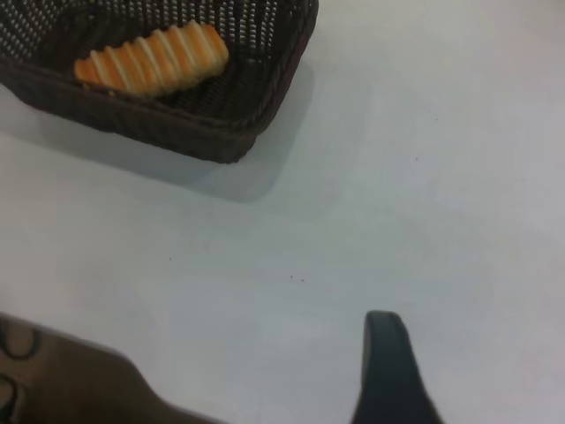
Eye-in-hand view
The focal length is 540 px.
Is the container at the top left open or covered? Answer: Open at the top
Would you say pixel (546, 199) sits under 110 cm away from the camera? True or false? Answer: true
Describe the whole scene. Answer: A pale, mostly bare surface fills most of the view, with a few small dark specks on it. At the top left is a dark woven basket with a golden-brown, ridged piece of bread inside. Dark parts that look like a gripper show along the bottom edge.
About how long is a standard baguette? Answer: A standard baguette is about 65 centimetres long.
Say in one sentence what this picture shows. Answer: A dark woven basket holding a golden-brown, striped piece of bread sits on a pale surface, with parts of a gripper at the bottom edge.
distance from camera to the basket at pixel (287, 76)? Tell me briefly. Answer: 46.0 cm from the camera.
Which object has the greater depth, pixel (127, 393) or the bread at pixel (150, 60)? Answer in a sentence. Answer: The bread at pixel (150, 60) sits farther back.
